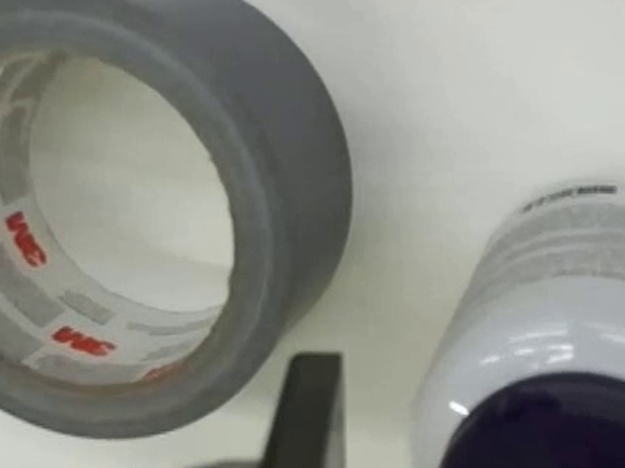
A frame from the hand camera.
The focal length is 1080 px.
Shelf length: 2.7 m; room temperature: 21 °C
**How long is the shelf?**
The shelf is 2.7 m long.

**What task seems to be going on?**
Reaching toward items on a surface

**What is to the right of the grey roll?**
A white bottle with a dark cap

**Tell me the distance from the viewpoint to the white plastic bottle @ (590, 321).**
17.3 centimeters or so.

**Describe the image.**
A roll of grey duct tape and a white bottle with a dark cap lie on a pale surface, with a blurry dark gripper finger at the bottom edge.

